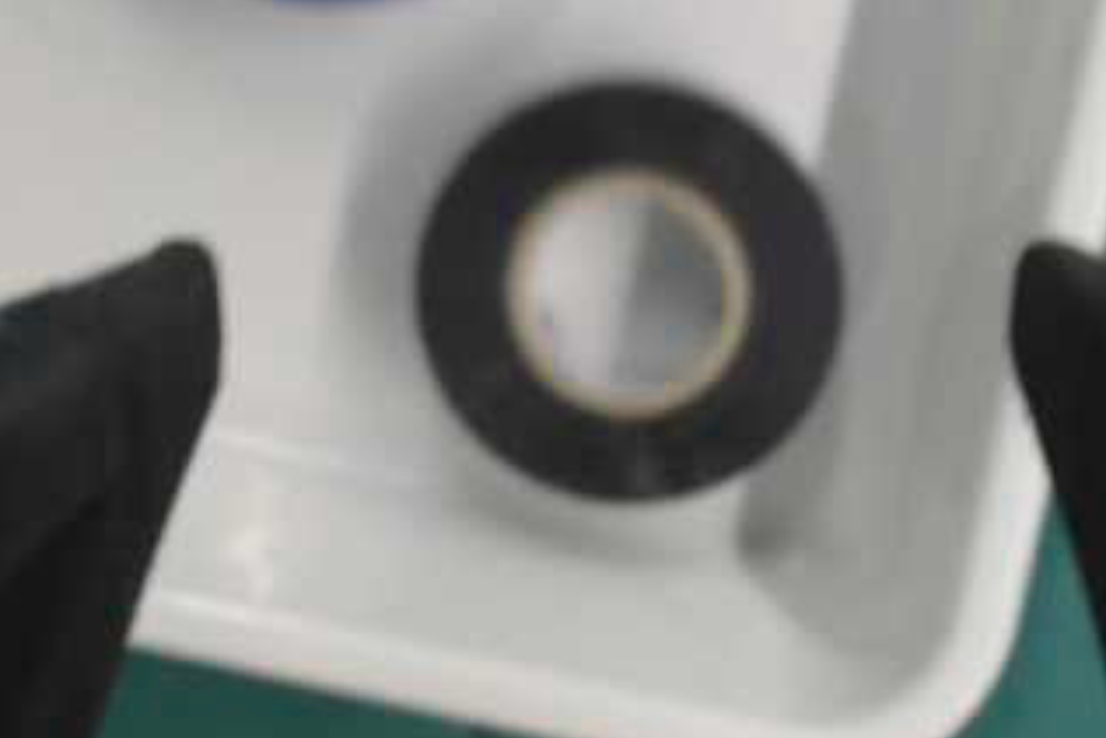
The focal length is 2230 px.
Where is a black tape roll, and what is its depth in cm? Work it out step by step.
Position in the image: (652, 134)
Edges: (418, 292), (841, 292)
Apparent size = 841 − 418 = 423 px
Physical size ≈ 6.5 cm
Distance = focal length × physical size ÷ apparent size = 2230 × 6.5 ÷ 423 = 34.3 cm
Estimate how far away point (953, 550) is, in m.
0.33
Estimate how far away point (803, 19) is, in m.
0.36
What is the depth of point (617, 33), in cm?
35.7
